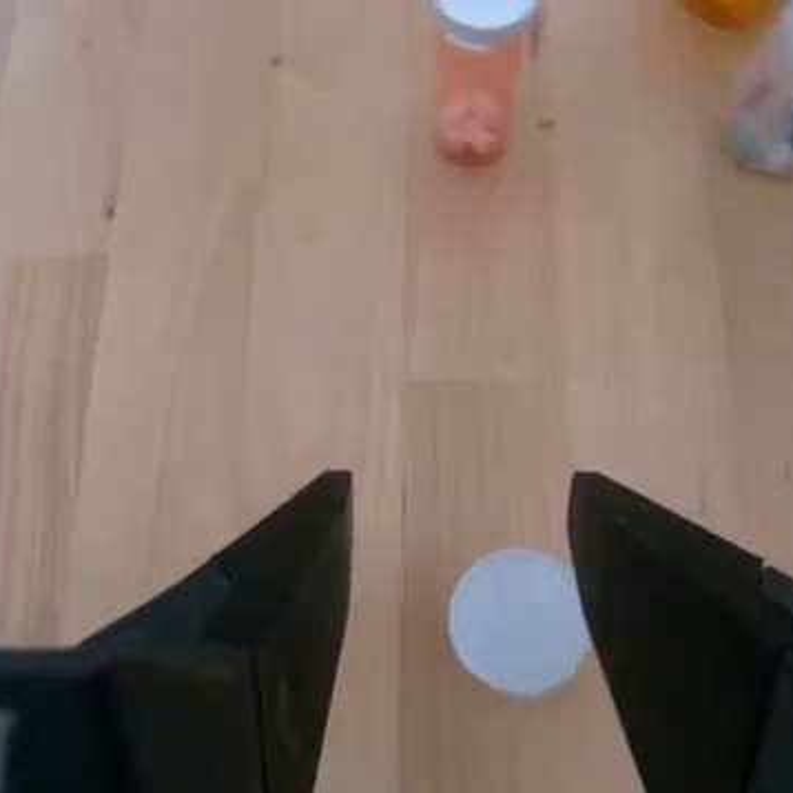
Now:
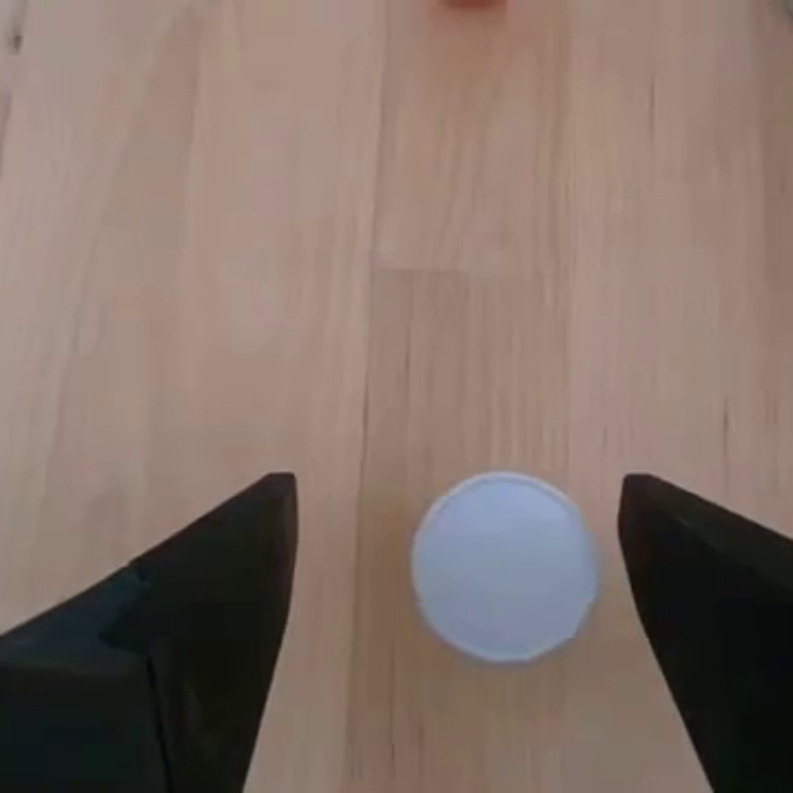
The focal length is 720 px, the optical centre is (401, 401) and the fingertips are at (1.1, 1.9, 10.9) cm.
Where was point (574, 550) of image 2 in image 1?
[571, 608]
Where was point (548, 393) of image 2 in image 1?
[552, 479]
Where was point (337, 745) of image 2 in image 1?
[390, 779]
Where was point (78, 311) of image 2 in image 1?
[168, 424]
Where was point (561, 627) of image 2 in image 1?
[563, 668]
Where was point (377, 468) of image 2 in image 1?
[416, 548]
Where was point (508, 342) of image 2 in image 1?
[517, 438]
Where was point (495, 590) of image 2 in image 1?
[511, 639]
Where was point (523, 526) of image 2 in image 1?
[532, 589]
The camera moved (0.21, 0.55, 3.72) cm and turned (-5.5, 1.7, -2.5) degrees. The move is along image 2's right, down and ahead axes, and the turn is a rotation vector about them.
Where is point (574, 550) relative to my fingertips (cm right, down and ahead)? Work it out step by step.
Match in image 1: (571, 608)
Lens distortion: small
Corrected for the turn = (571, 608) rotated by (5.5, -1.7, 2.5) degrees = (538, 540)
Parallax in x = 538 - 574 = -36 px
Pixels from centre = 538 - 401 = 137 px
Depth = (focal length * move right - pixels from centre * move ahead) / parallax = (720 * 0.21 - 137 * 3.72) / (-36) = (151.2 - 509.64) / (-36) = -358.44 / (-36) = 10.0 cm
Right of the camera = (x - centre x) * depth / focal length = (574 - 401) * 10.0 / 720 = 2.4 cm
Down from the camera = (y - centre y) * depth / focal length = (550 - 401) * 10.0 / 720 = 2.1 cm
Offset = (right, down, depth) - fingertips = (2.4, 2.1, 10.0) - (1.1, 1.9, 10.9) = (1.3, 0.2, -0.9) cm
Would closing now pinch that exact spot? yes
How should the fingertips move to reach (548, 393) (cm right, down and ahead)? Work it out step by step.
Match in image 1: (552, 479)
Lens distortion: small
Corrected for the turn = (552, 479) rotated by (5.5, -1.7, 2.5) degrees = (527, 415)
Parallax in y = 415 - 393 = 22 px
Pixels from centre = 415 - 401 = 14 px
Depth = (focal length * move down - pixels from centre * move ahead) / parallax = (720 * 0.55 - 14 * 3.72) / 22 = (396 - 52.08) / 22 = 343.92 / 22 = 15.6 cm
Right of the camera = (x - centre x) * depth / focal length = (548 - 401) * 15.6 / 720 = 3.2 cm
Down from the camera = (y - centre y) * depth / focal length = (393 - 401) * 15.6 / 720 = -0.2 cm
Offset = (right, down, depth) - fingertips = (3.2, -0.2, 15.6) - (1.1, 1.9, 10.9) = (2.1, -2.1, 4.7) cm
Would closing now pinch that exact spot? no
